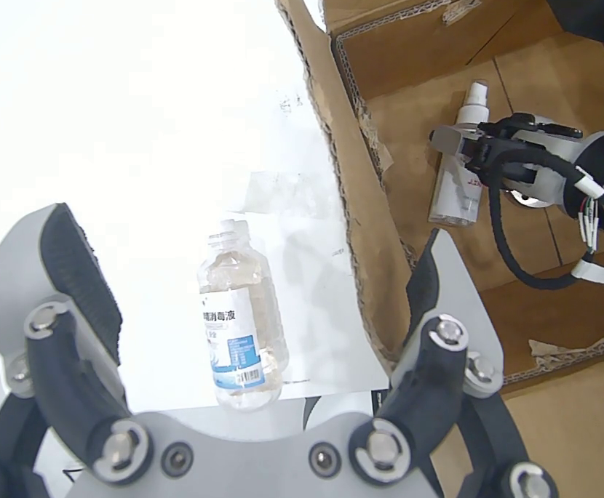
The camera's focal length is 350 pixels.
In camera coordinates, pixel x=567, y=203 has a depth of 22 centimetres.
The image puts pixel x=451, y=162 at a depth of 33 centimetres.
In camera coordinates, pixel x=204, y=65 has a depth of 36 centimetres.
From where the picture was taken, pixel x=17, y=73 is about 36 centimetres away.
The depth of pixel x=200, y=317 is 38 centimetres.
In camera coordinates, pixel x=537, y=246 has a depth of 37 centimetres.
From where the picture was taken, pixel x=395, y=150 is about 36 centimetres away.
The distance from pixel x=200, y=317 to pixel x=451, y=162 is 30 centimetres.
